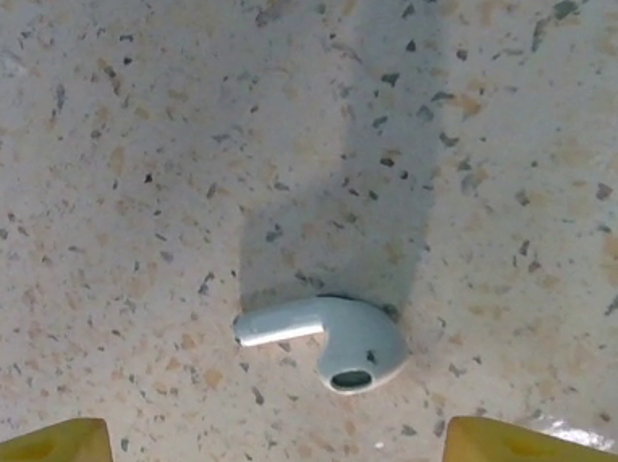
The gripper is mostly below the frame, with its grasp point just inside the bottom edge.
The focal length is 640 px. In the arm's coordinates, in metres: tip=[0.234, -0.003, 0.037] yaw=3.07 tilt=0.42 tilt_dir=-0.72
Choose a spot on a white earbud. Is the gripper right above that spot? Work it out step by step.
White earbud: at (364, 351)
Spot straight below the gripper: (326, 369)
Error right in the image ≈ 0.009 m
Error up in the image ≈ 0.010 m
Image right, in the arm's axes = (cos(yaw), sin(yaw)) = (cos(3.07), sin(3.07)) = (-0.997, 0.072)
Image up, in the arm's axes = (-sin(yaw), cos(yaw)) = (-0.072, -0.997)
Move = error right × image right + error up × image up = 0.009 × (-0.997, 0.072) + 0.010 × (-0.072, -0.997) = (-0.010, -0.009) m
Goal = tip + move = (0.234, -0.003) + (-0.010, -0.009) = (0.224, -0.012) m
Length of the move = √((-0.010)² + (-0.009)²) = 0.013 m
Lined up (within 0.02 m)? 0.013 < 0.02, so yes
